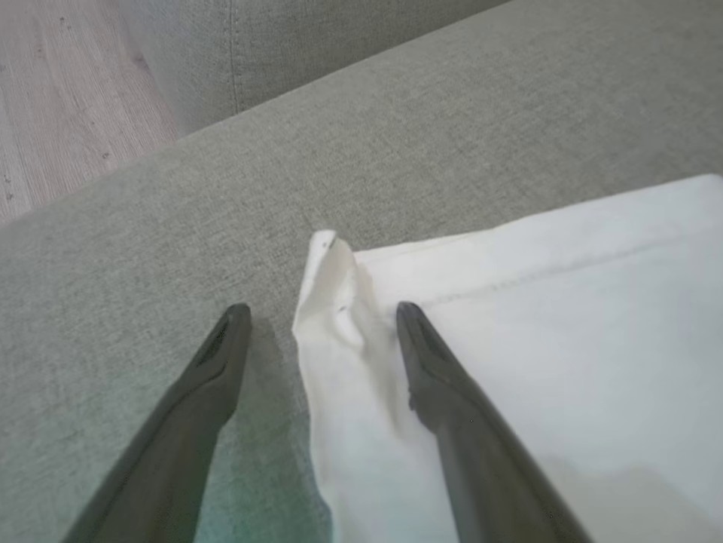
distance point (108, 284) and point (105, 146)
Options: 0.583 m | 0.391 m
0.583 m
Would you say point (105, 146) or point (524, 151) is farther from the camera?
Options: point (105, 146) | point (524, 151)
point (105, 146)
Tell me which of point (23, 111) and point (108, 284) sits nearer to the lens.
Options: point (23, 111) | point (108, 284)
point (108, 284)
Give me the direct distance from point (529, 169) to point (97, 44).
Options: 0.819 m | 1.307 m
0.819 m
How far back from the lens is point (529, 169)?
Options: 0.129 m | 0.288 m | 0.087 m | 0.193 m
0.129 m
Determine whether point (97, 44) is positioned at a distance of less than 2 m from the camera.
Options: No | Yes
Yes
